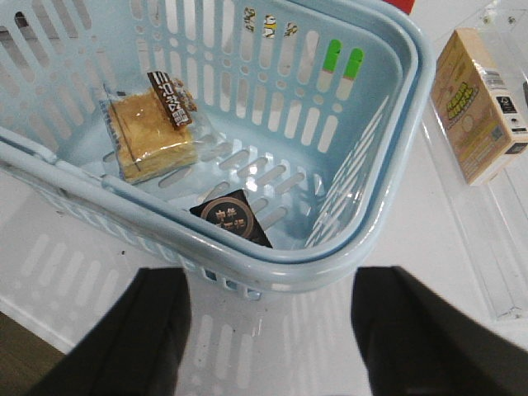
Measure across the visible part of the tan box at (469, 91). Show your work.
Actual size: about 15.6 cm
Opposite edges: (448, 41), (502, 168)
Apparent size = sqrt((502 - 448)^2 + (168 - 41)^2) = 138 px
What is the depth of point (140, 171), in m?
0.39
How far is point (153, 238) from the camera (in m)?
0.20
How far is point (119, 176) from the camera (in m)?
0.41
